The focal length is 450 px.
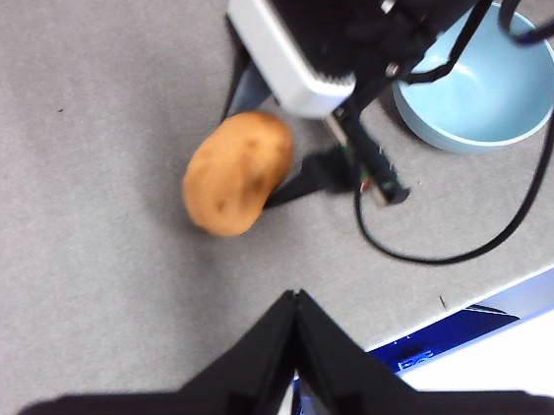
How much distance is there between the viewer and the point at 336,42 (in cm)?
19.0

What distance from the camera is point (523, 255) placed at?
33.3cm

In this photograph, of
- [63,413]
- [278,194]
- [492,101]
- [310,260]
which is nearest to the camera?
[63,413]

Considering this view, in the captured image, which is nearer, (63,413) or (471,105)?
(63,413)

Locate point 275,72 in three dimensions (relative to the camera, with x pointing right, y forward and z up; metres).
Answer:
(-0.001, 0.202, 0.061)

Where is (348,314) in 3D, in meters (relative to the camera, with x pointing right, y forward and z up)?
(0.052, 0.320, -0.077)

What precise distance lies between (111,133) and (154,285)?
0.126 metres

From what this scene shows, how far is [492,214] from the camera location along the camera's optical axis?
1.125 ft

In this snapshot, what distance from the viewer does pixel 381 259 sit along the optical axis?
13.06 inches

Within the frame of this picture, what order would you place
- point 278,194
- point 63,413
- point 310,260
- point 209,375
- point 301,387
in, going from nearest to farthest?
point 63,413 < point 209,375 < point 301,387 < point 278,194 < point 310,260

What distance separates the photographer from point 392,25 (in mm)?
192

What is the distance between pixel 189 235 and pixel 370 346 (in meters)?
0.154

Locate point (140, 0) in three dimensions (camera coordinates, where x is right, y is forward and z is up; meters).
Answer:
(-0.117, 0.392, 0.177)

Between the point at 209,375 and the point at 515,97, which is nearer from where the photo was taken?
the point at 209,375

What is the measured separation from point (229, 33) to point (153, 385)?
282 millimetres

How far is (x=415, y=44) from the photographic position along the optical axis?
7.83 inches

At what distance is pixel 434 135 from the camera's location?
0.326 m

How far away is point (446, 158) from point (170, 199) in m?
0.220

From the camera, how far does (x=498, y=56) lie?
0.354m

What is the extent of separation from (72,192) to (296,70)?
227mm

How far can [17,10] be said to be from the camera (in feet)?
1.269

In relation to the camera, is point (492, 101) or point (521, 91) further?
point (492, 101)

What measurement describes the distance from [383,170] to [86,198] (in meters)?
0.231
